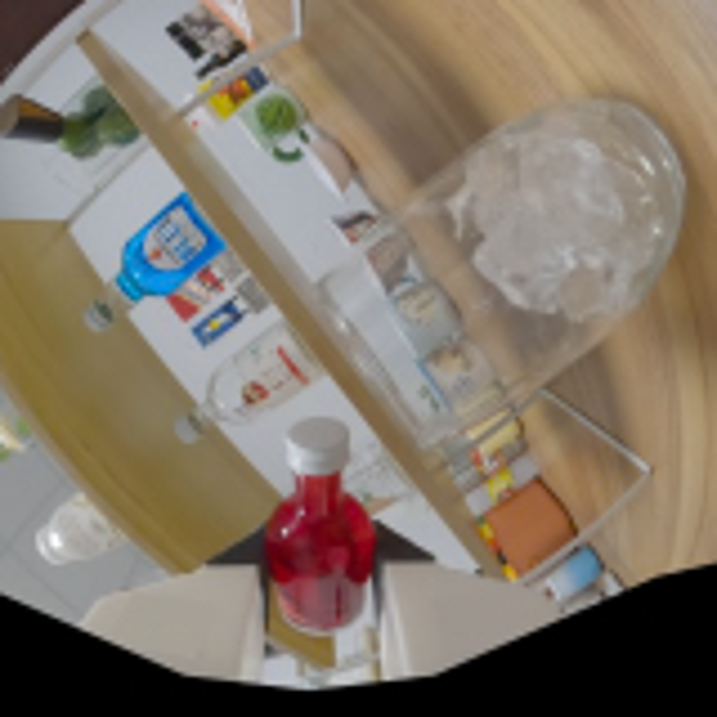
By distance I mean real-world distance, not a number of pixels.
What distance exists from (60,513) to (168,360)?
1968 millimetres

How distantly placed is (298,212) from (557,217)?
76.49 inches

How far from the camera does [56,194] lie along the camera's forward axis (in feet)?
5.360

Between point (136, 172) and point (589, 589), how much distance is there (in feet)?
8.462

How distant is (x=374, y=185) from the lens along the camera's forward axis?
21.01 inches

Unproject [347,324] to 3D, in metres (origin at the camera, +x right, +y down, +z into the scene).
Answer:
(-0.003, -0.008, 0.093)

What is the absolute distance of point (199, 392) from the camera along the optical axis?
2.077 metres

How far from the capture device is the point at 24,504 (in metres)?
1.215

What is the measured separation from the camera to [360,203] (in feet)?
6.271

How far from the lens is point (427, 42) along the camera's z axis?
168mm

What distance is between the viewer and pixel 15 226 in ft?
0.742

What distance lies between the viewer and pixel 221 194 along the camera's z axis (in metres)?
0.160

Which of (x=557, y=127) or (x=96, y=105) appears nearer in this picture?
(x=557, y=127)

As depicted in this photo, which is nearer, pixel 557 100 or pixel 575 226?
pixel 575 226

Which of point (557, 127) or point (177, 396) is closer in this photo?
point (557, 127)

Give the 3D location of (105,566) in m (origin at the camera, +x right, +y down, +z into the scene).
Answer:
(-1.219, 1.083, 1.448)

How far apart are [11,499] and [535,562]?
199.0 cm

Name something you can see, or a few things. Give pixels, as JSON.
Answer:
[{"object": "light wooden bench", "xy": [571, 15]}]
